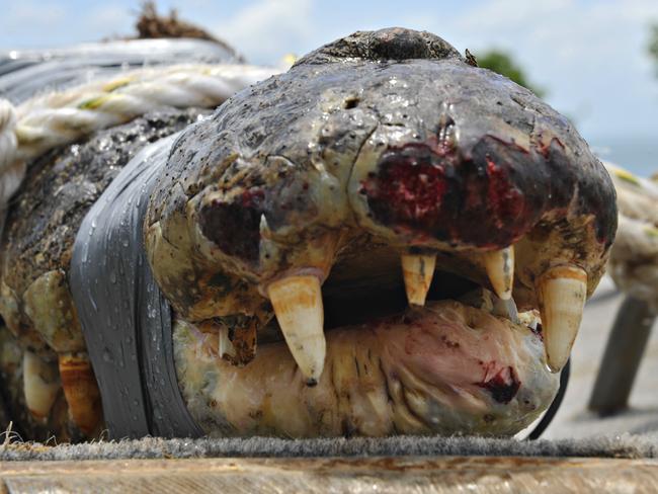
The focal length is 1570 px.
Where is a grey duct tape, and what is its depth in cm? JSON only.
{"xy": [128, 308], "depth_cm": 78.5}
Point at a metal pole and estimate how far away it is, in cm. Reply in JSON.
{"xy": [622, 357], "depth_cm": 180.8}
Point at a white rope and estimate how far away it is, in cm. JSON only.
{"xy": [125, 101], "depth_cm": 97.4}
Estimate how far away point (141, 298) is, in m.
0.777
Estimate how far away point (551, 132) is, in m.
0.633
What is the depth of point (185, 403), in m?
0.734
